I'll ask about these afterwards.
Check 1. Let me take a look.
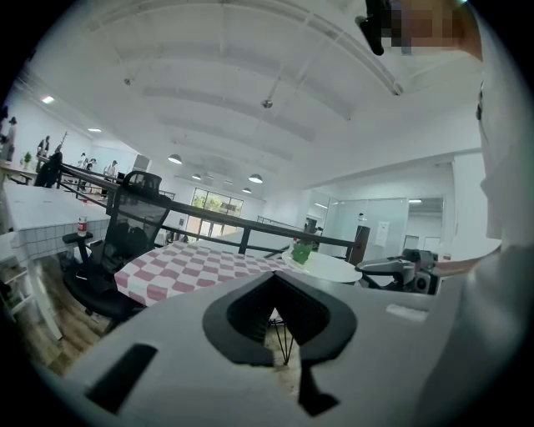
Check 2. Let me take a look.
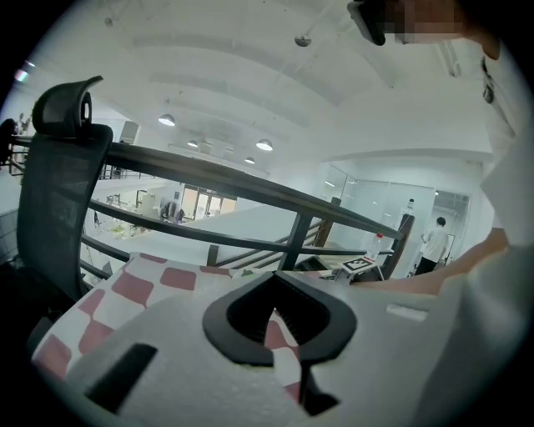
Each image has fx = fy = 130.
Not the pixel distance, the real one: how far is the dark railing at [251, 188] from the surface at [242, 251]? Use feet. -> 6.7
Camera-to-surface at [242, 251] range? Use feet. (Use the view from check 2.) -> 7.3
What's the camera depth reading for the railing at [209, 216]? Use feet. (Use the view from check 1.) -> 3.5
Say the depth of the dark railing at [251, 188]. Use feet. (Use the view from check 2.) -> 1.4
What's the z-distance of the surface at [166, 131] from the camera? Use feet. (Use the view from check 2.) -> 13.6
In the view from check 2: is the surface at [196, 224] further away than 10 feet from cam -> no
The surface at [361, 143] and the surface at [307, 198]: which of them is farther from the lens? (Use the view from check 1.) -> surface at [307, 198]
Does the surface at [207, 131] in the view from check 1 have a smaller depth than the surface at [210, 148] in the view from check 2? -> yes
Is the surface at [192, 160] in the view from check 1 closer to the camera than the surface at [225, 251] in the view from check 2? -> no
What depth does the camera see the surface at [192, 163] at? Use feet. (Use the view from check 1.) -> 18.7
